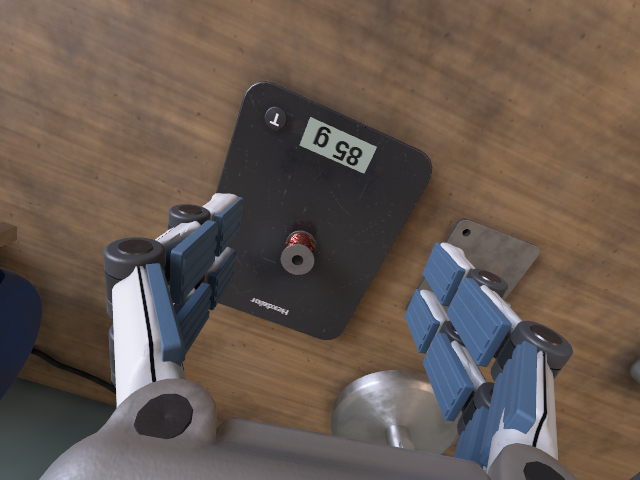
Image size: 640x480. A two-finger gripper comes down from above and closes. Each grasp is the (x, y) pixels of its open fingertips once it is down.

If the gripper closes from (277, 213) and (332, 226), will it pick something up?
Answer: No

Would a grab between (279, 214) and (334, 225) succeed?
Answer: No

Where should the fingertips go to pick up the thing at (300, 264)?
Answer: [[273, 241], [327, 253]]

